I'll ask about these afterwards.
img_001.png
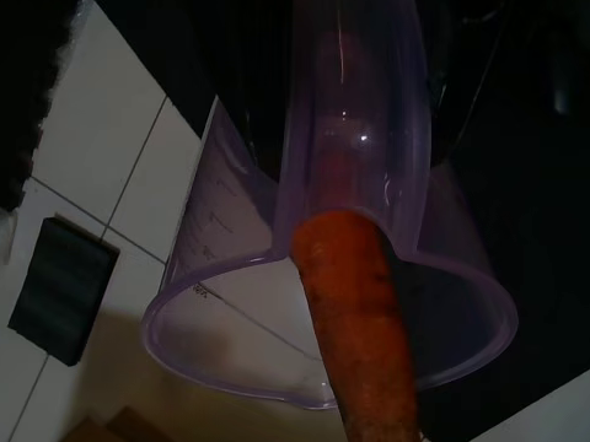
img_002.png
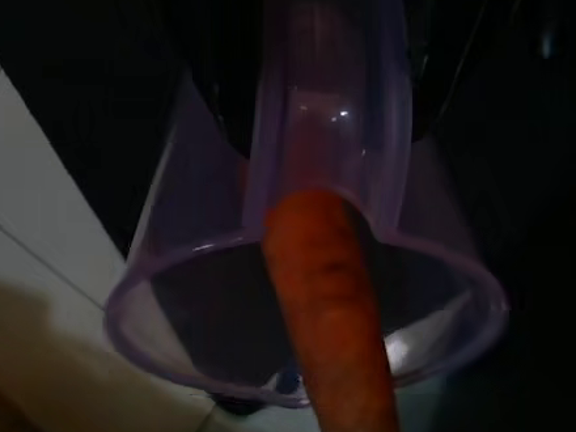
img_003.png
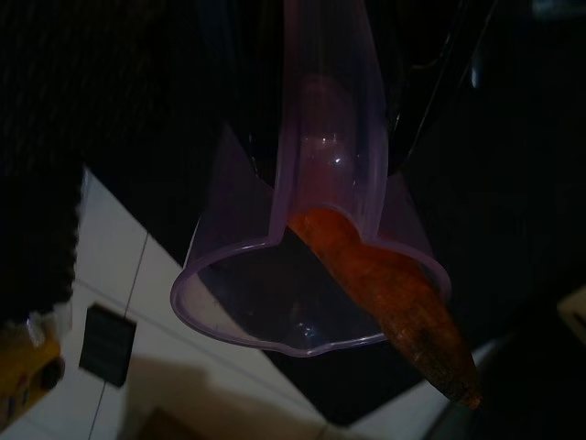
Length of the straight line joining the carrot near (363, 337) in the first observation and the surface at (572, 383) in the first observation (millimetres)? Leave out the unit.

706

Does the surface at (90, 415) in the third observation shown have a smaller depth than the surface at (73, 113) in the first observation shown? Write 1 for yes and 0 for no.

0

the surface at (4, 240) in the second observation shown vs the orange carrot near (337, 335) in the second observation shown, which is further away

surface at (4, 240) in the second observation shown

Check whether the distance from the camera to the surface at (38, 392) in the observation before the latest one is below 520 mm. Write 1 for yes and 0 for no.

0

